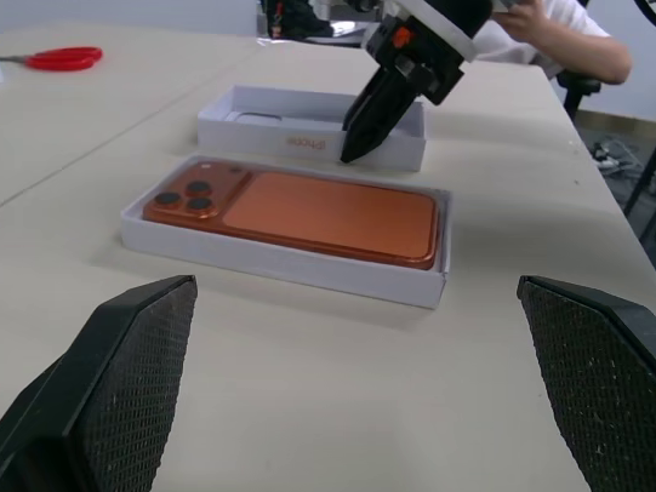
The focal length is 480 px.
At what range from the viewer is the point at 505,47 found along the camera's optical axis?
102.4cm

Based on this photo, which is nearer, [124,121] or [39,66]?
[124,121]

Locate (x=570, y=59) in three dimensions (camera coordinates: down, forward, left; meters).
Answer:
(-0.369, 0.952, -0.480)

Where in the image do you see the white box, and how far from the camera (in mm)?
[289,261], 237 mm

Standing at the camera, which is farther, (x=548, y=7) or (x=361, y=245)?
(x=548, y=7)

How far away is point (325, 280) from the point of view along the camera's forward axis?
238 millimetres

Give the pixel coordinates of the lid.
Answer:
[311, 127]

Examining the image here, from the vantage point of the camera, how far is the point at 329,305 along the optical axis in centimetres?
23.1

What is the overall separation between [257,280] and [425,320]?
8.5 centimetres

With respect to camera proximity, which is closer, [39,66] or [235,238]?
[235,238]

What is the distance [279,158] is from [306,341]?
200 millimetres

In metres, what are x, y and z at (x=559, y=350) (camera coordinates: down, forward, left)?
(0.019, 0.087, -0.042)

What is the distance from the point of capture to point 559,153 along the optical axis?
1.371 feet

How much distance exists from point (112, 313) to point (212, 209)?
0.184 m

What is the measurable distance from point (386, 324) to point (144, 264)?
0.426 feet

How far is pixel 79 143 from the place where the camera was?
1.237 ft

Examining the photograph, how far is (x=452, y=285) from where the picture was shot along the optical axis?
0.250 metres

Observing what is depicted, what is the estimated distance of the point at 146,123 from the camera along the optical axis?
1.380 ft

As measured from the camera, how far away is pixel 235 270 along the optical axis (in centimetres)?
25.0
